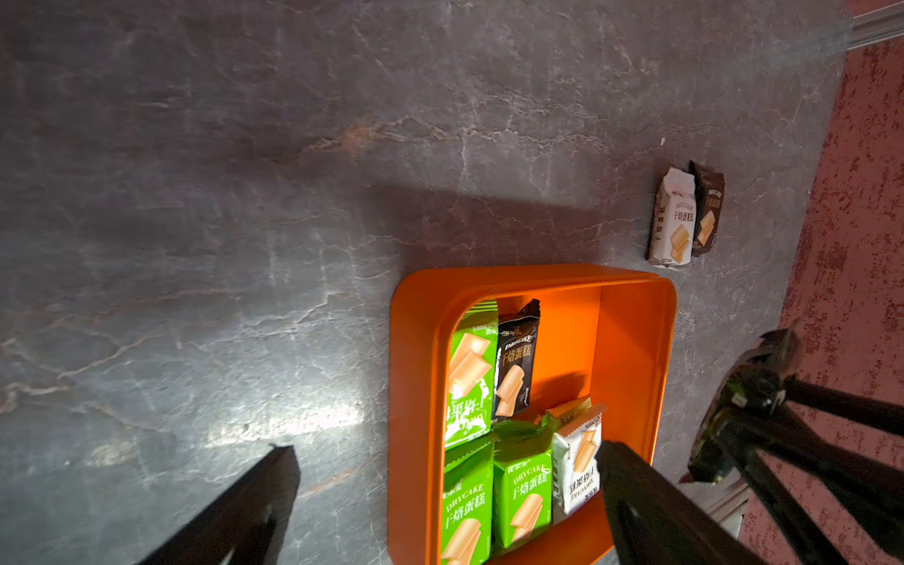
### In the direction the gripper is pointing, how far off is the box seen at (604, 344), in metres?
0.155

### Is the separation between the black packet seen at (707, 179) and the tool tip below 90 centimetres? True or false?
True

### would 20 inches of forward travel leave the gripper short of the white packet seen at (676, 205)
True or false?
False

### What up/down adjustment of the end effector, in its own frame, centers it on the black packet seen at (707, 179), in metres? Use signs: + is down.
-0.030

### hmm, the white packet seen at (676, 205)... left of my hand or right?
right

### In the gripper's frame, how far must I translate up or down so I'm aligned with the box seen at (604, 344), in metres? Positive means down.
0.079

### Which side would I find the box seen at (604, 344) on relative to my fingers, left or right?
right

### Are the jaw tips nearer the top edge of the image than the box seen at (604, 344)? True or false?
False

